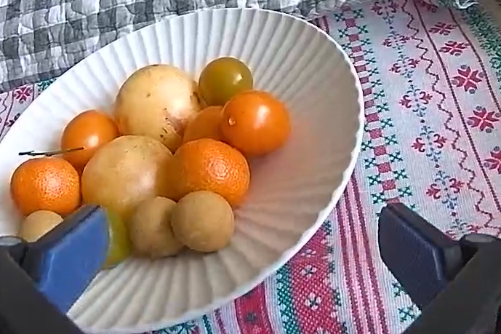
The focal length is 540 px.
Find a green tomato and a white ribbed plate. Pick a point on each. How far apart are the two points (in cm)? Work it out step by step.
Green tomato: at (225, 77), depth ≈ 28.4 cm
White ribbed plate: at (297, 183), depth ≈ 23.3 cm
Offset in the image plane ≈ 5.7 cm
Depth offset = 28.4 - 23.3 = 5.1 cm
Total distance = √(offset in the image plane² + depth offset²) = √(5.7² + 5.1²) = 7.6 cm
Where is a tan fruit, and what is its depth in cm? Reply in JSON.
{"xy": [123, 172], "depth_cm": 25.1}
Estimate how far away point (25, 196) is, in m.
0.25
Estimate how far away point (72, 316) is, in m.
0.20
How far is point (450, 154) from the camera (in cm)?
25.1
